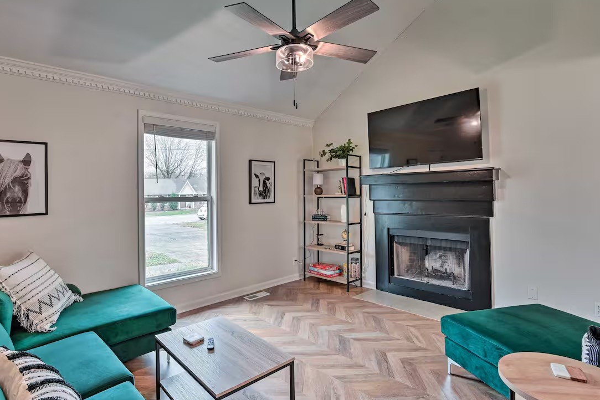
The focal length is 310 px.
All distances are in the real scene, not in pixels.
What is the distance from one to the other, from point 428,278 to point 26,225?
4.20 metres

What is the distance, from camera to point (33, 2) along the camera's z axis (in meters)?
2.14

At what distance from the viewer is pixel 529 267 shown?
310 cm

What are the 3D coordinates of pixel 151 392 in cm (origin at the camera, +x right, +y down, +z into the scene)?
(-102, 133, 208)

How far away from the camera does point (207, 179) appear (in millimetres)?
3830

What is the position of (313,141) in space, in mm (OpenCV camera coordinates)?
(218, -943, 5082)

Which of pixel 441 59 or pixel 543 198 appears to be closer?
pixel 543 198

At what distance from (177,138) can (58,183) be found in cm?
125

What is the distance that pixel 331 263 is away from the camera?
16.0 feet

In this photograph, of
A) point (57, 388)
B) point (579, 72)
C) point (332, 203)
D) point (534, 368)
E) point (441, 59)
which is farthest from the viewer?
point (332, 203)

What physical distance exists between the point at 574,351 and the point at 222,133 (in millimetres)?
3677

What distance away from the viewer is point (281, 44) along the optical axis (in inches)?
82.6

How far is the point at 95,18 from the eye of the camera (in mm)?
2384

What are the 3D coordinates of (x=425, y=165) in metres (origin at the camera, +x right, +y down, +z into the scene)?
(1.47, -0.40, 3.76)

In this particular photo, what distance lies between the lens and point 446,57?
362 cm

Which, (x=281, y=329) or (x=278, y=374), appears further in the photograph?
(x=281, y=329)

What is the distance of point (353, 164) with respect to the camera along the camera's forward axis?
4.46m

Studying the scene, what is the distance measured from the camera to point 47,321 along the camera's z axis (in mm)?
2042

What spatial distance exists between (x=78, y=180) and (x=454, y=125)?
3.83 meters

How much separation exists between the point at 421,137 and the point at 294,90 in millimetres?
1703

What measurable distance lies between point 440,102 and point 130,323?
12.2 feet

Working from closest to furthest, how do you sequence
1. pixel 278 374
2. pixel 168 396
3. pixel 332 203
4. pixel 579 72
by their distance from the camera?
1. pixel 168 396
2. pixel 278 374
3. pixel 579 72
4. pixel 332 203

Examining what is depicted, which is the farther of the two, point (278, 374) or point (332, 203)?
point (332, 203)
